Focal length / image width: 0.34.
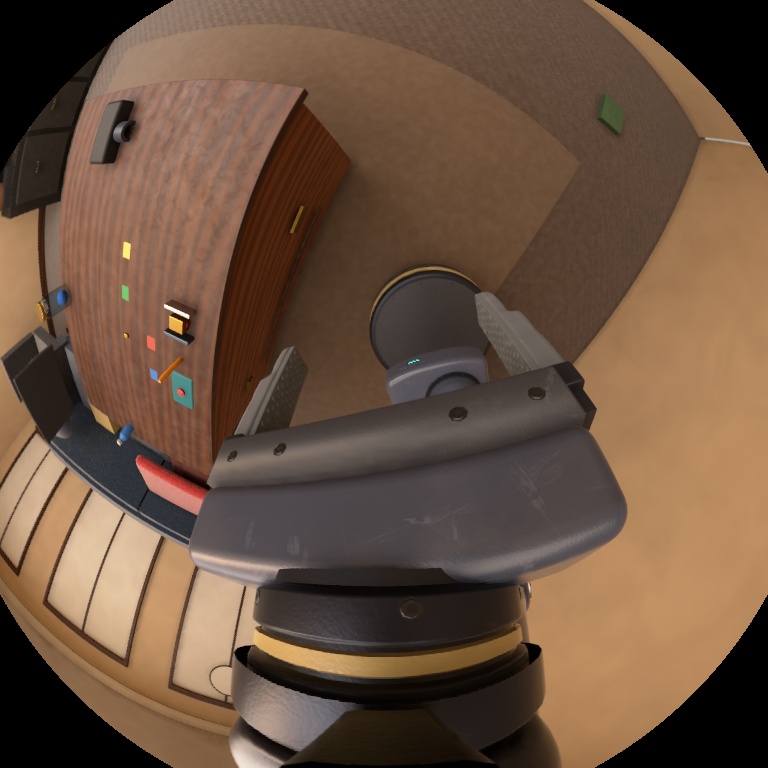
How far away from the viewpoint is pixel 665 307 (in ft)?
2.785

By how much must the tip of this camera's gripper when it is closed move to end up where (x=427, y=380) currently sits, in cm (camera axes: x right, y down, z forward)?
(11.5, 2.1, 53.9)

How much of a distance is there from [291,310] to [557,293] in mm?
1512

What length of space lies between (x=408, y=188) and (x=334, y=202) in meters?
0.347

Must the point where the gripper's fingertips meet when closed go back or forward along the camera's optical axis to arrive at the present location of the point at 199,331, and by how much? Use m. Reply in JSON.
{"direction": "forward", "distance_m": 0.392}

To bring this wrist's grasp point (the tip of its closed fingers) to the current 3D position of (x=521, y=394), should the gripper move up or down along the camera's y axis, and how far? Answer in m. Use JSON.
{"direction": "down", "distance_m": 0.033}

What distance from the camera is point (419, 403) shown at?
0.068 meters

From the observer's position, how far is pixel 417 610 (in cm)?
2.8

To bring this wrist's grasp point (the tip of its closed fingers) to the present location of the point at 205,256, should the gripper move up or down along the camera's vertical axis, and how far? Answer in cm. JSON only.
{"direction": "up", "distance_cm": 24.7}

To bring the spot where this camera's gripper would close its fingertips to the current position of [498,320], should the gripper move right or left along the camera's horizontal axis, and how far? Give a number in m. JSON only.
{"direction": "right", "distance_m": 0.051}

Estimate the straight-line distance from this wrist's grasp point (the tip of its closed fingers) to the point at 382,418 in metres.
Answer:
0.093

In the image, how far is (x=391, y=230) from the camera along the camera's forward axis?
109.5 centimetres

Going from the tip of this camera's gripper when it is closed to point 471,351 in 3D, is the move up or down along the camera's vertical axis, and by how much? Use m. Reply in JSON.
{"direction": "up", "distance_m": 0.057}

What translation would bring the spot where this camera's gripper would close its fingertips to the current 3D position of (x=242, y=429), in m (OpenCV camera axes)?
(-0.064, 0.051, -0.047)

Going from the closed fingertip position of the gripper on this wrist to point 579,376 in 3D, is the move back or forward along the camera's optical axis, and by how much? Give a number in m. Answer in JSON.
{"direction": "back", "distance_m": 0.084}

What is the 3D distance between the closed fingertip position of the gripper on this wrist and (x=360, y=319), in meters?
1.271

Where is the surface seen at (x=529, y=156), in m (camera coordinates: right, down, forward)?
(0.703, -1.099, 0.795)

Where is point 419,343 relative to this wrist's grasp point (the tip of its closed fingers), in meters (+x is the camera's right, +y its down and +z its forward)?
(0.161, -0.154, 1.028)

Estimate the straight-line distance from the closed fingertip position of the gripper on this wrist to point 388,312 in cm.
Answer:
98.2

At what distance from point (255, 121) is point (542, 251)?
4.506 ft
